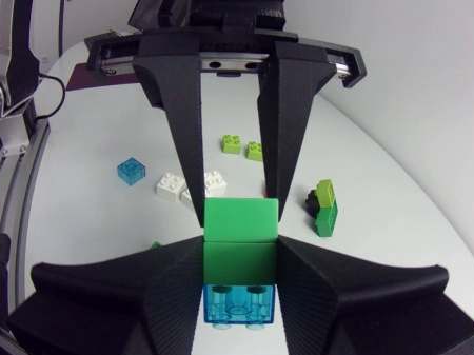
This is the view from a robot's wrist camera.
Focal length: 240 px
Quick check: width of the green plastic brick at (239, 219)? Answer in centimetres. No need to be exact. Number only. 2
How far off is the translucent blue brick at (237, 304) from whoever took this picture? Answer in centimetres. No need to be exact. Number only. 9
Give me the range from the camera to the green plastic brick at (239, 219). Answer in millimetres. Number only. 99
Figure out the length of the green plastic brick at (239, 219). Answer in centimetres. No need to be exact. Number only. 3
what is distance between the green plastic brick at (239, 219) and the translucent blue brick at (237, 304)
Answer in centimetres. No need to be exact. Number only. 4
